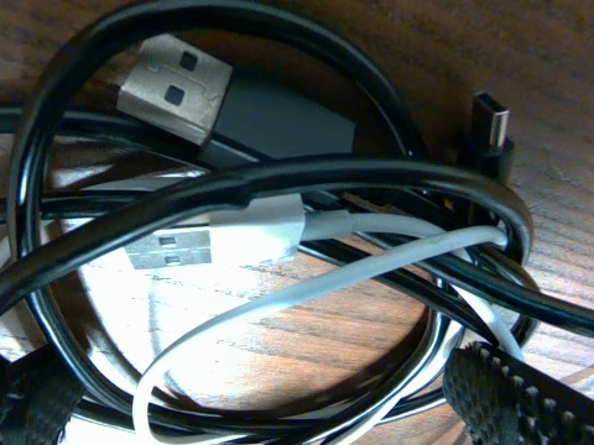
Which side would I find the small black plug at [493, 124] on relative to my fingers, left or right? Right.
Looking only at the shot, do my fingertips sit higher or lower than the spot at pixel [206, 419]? Higher.
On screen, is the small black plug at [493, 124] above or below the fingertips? Above.
